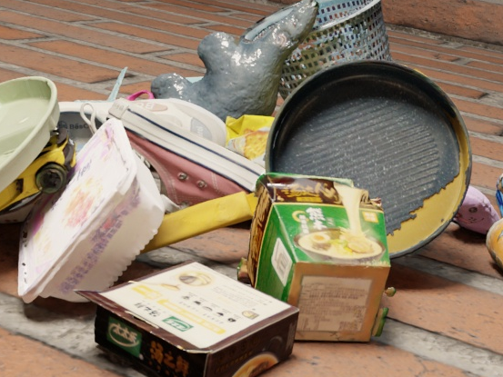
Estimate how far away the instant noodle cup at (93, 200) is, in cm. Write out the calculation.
Opposite edges: (139, 157), (24, 302)
True size ≈ 15.8 cm
Size in the image = √((139 − 24)² + (302 − 157)²) = 185 px
Focal length ≈ 830 px
Distance = focal length × true size ÷ size in the image = 830 × 15.8 ÷ 185 = 70.9 cm
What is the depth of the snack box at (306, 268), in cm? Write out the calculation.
Opposite edges: (316, 176), (316, 341)
True size ≈ 13.8 cm
Size in the image = 341 − 176 = 165 px
Distance = focal length × true size ÷ size in the image = 830 × 13.8 ÷ 165 = 69.4 cm
